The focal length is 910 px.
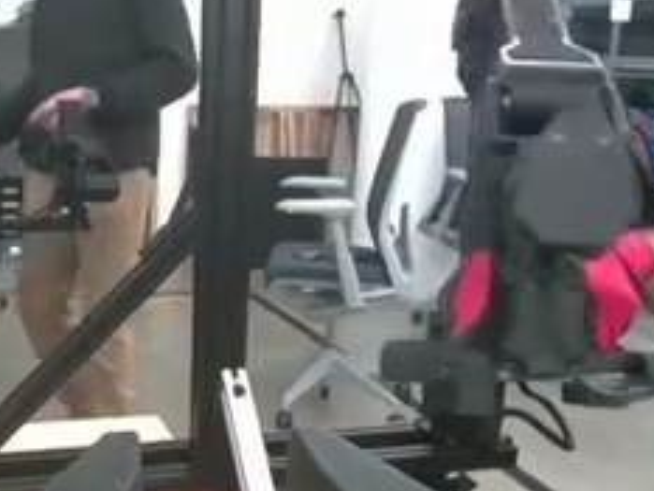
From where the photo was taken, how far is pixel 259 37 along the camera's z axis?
72.4 cm

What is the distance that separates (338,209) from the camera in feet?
11.34

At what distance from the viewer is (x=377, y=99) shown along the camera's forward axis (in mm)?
3766

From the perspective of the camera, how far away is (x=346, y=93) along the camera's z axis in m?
3.75

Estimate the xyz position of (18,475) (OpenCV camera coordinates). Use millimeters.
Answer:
(-262, 196, 732)

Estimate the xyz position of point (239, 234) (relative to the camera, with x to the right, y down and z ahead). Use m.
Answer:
(-0.073, -0.009, 0.741)

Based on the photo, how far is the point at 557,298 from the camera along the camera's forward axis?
0.59 metres

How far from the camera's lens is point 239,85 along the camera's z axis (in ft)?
2.35

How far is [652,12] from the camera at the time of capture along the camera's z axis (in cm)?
431.0

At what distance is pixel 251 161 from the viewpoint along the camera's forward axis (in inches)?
28.88

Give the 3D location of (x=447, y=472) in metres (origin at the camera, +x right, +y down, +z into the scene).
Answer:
(0.107, 0.210, 0.863)

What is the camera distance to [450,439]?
885mm
